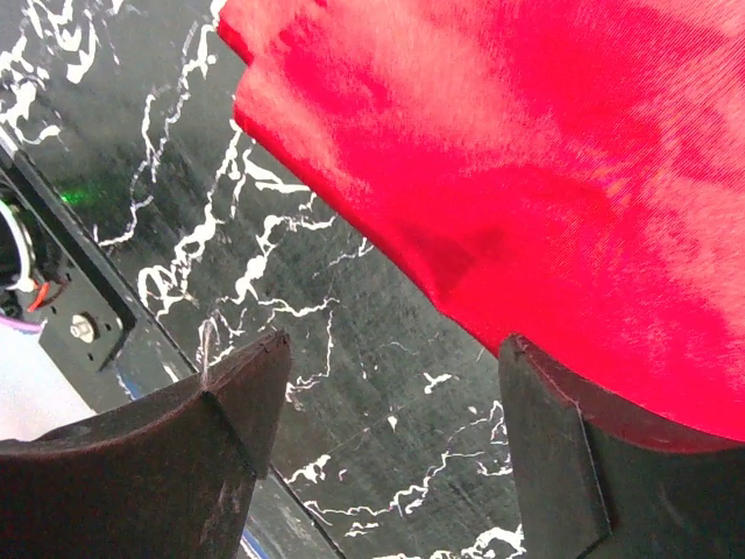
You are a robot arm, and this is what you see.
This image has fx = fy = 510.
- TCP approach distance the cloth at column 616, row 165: 4.3 centimeters
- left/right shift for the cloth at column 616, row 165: Right 6.9 centimeters
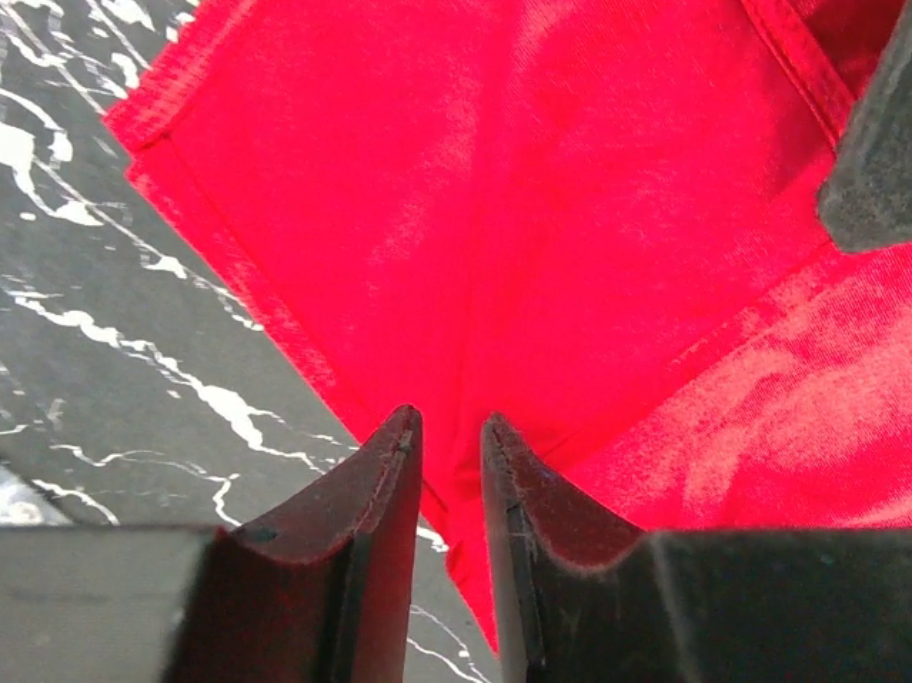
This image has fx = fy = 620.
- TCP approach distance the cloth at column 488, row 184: 5.8 centimeters
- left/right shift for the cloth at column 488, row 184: Right 1.1 centimeters
